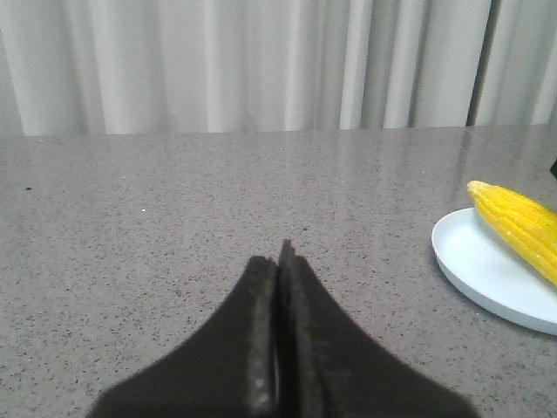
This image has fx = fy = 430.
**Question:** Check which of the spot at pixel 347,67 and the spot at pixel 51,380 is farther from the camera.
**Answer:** spot at pixel 347,67

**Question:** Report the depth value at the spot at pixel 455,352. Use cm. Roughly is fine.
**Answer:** 32

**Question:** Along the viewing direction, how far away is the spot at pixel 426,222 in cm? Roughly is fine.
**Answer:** 48

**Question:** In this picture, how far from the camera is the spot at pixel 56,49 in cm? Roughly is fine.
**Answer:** 67

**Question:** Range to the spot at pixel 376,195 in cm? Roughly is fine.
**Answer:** 54

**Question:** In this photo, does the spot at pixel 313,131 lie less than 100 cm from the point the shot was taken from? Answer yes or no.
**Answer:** Yes

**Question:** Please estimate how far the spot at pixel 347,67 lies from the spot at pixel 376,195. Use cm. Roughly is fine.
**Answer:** 30

